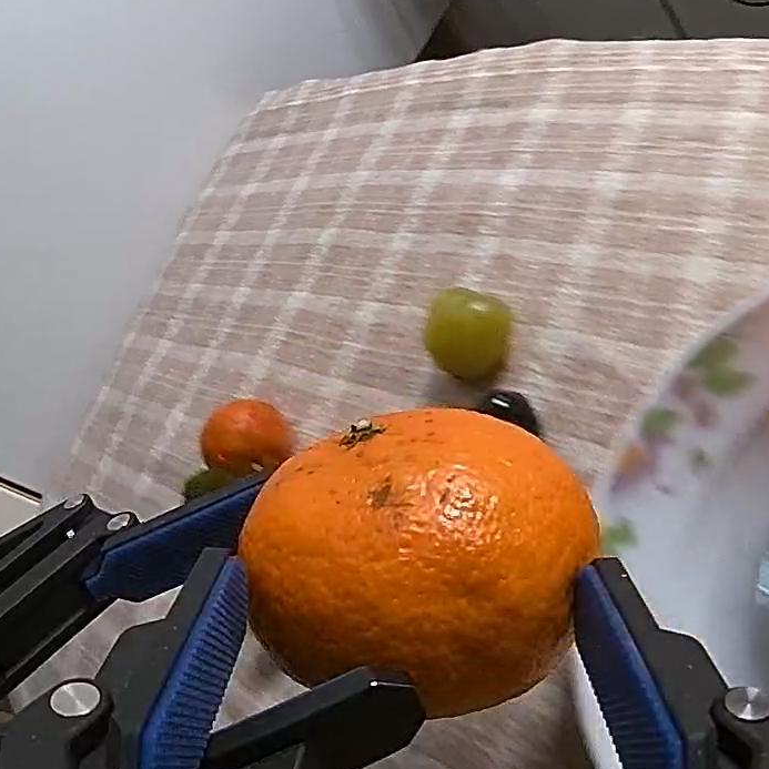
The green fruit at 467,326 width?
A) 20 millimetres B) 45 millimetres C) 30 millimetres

C

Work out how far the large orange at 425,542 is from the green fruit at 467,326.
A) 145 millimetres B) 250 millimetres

A

